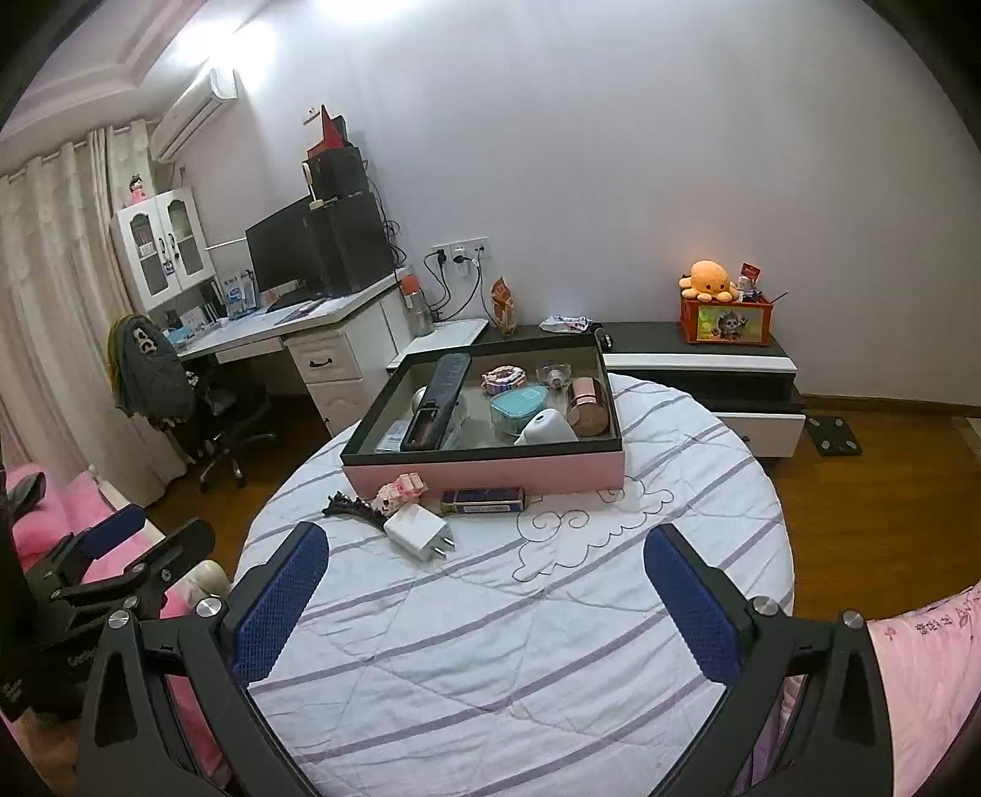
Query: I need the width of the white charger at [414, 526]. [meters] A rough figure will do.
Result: 0.06 meters
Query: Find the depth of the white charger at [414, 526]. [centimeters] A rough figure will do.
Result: 33 centimeters
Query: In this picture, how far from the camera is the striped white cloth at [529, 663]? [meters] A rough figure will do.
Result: 0.22 meters
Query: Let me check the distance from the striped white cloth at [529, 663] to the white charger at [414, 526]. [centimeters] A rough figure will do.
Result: 16 centimeters
